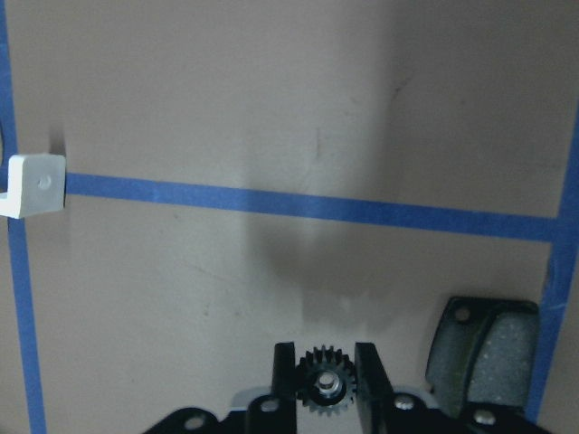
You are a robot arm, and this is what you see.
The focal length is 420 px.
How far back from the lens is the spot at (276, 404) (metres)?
0.114 metres.
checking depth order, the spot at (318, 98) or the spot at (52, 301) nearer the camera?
The spot at (318, 98).
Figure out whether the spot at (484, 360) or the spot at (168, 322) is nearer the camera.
The spot at (484, 360).
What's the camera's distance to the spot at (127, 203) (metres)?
0.190 metres.
